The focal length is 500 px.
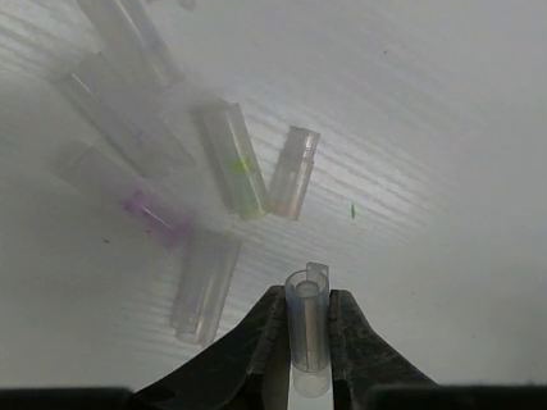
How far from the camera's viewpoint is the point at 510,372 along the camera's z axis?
250 mm

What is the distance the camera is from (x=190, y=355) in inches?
7.27

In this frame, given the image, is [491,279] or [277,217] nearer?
[277,217]

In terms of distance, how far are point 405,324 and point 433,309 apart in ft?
0.053

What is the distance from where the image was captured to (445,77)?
20.0 centimetres

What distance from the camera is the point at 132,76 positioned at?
0.528ft

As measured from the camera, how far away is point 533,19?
210mm

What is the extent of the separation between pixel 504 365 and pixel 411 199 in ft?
0.379

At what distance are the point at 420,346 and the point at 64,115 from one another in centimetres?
17.2

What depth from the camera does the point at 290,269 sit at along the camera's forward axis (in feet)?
0.632

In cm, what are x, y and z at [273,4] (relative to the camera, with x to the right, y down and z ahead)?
(0.0, -6.6, 17.1)

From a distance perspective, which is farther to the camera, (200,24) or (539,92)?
(539,92)

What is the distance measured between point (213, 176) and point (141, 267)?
0.128ft

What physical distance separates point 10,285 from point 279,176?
92 millimetres

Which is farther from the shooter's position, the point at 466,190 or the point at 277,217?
the point at 466,190

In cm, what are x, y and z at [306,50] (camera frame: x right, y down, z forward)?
(1.2, -5.3, 17.8)

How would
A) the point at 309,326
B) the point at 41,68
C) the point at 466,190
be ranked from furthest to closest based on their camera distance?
the point at 466,190
the point at 41,68
the point at 309,326

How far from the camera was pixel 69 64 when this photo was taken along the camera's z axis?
155 mm

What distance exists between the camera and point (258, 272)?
188mm

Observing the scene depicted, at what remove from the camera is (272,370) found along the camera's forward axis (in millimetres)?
94

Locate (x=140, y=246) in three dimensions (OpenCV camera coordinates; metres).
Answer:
(-0.044, 0.014, 0.171)

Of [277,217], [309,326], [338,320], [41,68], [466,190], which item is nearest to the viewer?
[338,320]
